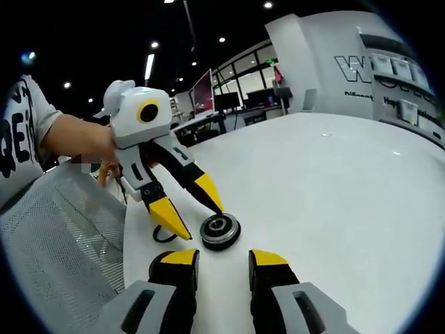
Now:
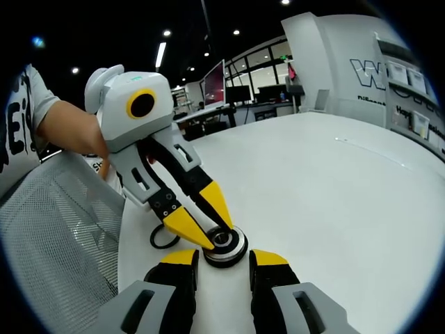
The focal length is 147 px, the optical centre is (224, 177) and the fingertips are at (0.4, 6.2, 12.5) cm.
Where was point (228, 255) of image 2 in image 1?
[223, 237]
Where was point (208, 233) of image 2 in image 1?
[206, 221]
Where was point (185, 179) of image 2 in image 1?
[182, 173]
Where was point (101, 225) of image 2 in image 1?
[105, 235]
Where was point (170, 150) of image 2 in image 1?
[170, 151]
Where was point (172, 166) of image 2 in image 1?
[171, 165]
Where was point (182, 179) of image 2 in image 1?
[179, 173]
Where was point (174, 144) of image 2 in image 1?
[173, 147]
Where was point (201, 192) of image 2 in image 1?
[196, 181]
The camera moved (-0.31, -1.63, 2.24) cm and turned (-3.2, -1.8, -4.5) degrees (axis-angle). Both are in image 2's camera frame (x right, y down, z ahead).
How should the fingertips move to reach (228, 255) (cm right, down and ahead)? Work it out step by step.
Same point in image 1: (223, 237)
Lens distortion: too large to triangulate
Depth: about 11.4 cm
Right of the camera: about 0.4 cm
Down from the camera: about 6.7 cm
From the fingertips = (right, down, depth) - fingertips = (0.4, 6.7, 11.4) - (0.4, 6.2, 12.5) = (0.0, 0.5, -1.1) cm
Between the fingers? yes
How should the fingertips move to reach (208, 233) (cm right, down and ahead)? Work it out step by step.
Same point in image 1: (206, 221)
Lens distortion: small
Without the rotation = (206, 221) rotated by (3.2, 1.8, 4.5) degrees = (208, 211)
Parallax in y = 211 - 233 = -22 px
Pixels from centre = 211 - 177 = 34 px
Depth = (focal length * move down - pixels from centre * move ahead) / parallax = (147 * (-1.63) - 34 * 2.24) / (-22) = (-239.61 - 76.16) / (-22) = -315.77 / (-22) = 14.4 cm
Right of the camera: about -1.6 cm
Down from the camera: about 5.8 cm
From the fingertips = (right, down, depth) - fingertips = (-1.6, 5.8, 14.4) - (0.4, 6.2, 12.5) = (-2.0, -0.4, 1.9) cm
Between the fingers? no
